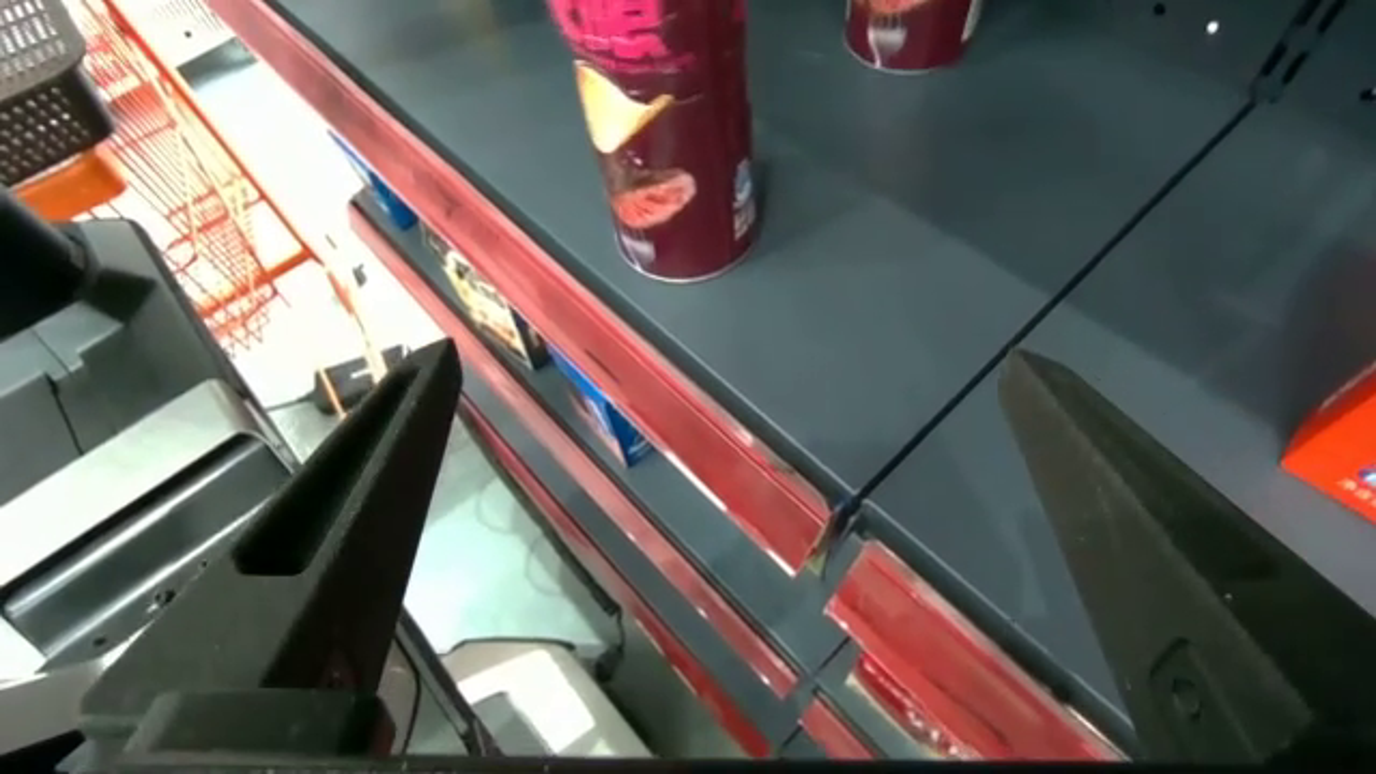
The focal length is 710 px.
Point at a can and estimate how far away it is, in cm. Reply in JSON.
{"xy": [656, 46], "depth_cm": 23.0}
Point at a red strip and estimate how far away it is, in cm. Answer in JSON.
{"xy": [770, 502], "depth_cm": 27.9}
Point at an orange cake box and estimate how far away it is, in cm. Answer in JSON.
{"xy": [1329, 454], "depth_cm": 22.8}
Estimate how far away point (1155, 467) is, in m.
0.090
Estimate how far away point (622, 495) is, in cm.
72.1
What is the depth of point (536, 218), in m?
0.348
